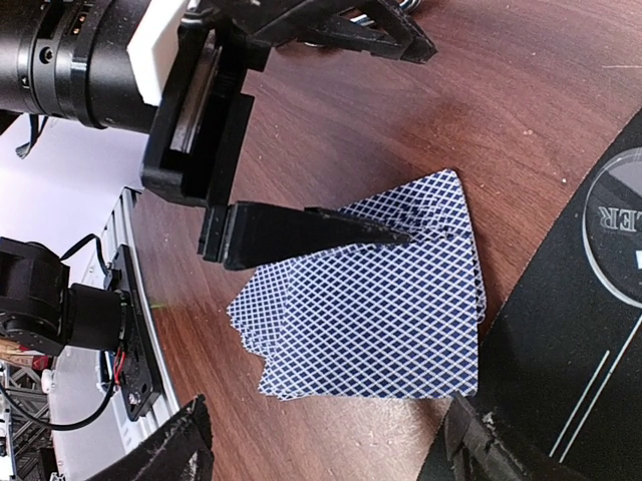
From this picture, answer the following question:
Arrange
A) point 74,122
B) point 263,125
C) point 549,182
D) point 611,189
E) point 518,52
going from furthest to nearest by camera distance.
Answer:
1. point 74,122
2. point 263,125
3. point 518,52
4. point 549,182
5. point 611,189

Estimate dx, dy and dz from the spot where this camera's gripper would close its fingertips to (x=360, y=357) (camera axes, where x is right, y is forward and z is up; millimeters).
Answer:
(12, 40, 6)

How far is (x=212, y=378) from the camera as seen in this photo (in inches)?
8.23

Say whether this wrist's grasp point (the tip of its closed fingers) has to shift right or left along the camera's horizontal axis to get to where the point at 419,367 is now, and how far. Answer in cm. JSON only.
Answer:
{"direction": "right", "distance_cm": 3.3}

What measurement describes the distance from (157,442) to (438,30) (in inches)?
9.30

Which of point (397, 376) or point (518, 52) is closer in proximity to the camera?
point (397, 376)

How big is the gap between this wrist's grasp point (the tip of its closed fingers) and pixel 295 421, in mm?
83

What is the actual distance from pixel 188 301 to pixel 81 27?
0.213 m

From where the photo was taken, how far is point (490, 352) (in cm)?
11.6

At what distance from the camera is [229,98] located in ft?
0.375

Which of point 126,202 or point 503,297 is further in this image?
point 126,202

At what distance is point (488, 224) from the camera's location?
133 millimetres

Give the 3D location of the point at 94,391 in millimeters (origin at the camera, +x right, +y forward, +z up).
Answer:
(-301, 341, -200)

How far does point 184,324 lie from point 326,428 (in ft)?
0.490

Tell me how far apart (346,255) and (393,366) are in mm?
56

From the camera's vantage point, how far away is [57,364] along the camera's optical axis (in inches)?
20.01

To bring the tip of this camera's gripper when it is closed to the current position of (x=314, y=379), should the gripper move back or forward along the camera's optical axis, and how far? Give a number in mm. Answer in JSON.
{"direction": "forward", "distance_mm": 45}

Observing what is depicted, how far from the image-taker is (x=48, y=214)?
0.397m

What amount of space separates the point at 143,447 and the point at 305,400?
0.111 m

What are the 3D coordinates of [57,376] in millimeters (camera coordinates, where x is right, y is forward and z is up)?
(-538, 495, -278)

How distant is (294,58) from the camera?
259 mm

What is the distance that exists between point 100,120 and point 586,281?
188 millimetres

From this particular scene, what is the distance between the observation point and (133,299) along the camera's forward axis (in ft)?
0.979

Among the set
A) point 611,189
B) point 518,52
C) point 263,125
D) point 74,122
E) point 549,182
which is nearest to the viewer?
point 611,189

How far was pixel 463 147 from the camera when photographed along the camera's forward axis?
149 millimetres

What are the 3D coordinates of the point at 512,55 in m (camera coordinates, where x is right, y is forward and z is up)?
(0.098, 0.143, 0.096)

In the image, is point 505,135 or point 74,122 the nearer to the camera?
point 505,135
